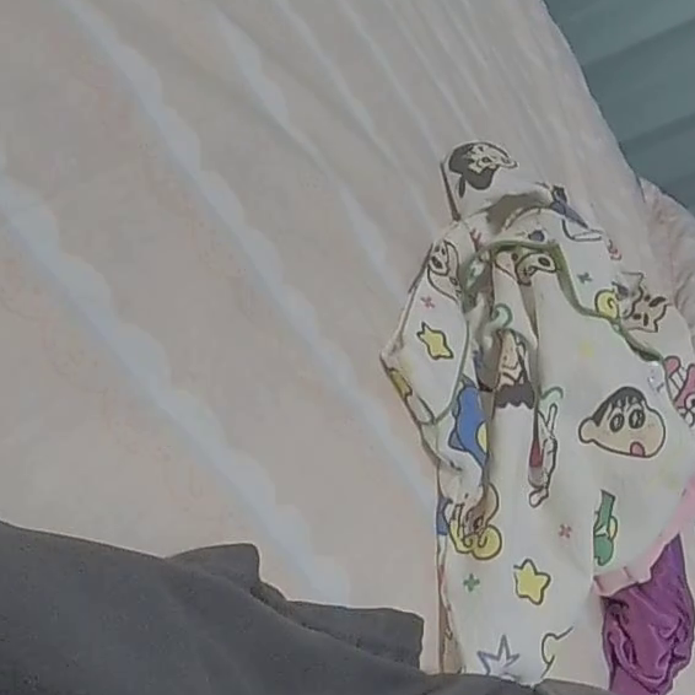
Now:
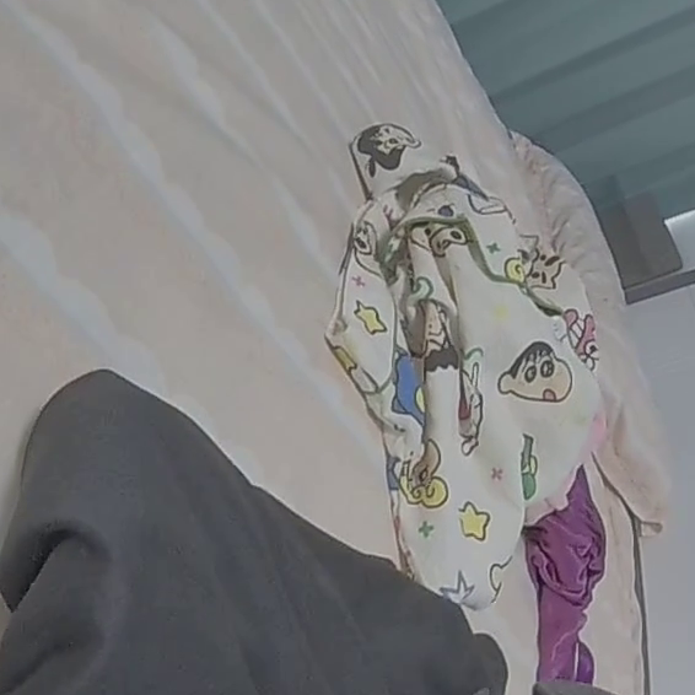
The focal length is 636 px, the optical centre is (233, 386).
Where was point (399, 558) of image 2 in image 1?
[435, 612]
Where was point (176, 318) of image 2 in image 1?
[193, 311]
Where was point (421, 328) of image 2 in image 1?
[495, 359]
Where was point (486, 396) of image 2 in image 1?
[562, 442]
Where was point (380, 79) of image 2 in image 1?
[487, 102]
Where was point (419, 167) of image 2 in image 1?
[512, 189]
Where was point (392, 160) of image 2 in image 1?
[483, 179]
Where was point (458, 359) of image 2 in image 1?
[533, 397]
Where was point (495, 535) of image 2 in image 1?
[554, 601]
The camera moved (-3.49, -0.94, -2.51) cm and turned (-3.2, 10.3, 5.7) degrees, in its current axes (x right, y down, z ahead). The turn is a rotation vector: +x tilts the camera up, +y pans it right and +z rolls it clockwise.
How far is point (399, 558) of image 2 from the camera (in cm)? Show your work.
Match in image 1: (435, 612)
Lens distortion: too large to triangulate
Depth by eye: about 32.2 cm
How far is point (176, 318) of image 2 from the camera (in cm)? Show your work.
Match in image 1: (193, 311)
Lens distortion: small
Without the rotation = (193, 311) rotated by (3.2, -10.3, -5.7) degrees = (66, 282)
Disparity in x = 66 - 176 = -110 px
Pixels from centre = 66 - 233 = -167 px
Depth = (focal length * move right - pixels from centre * move ahead) / disparity = (636 * (-3.49) - (-167) * (-2.51)) / (-110) = (-2219.64 - 419.17) / (-110) = -2638.81 / (-110) = 24.0 cm
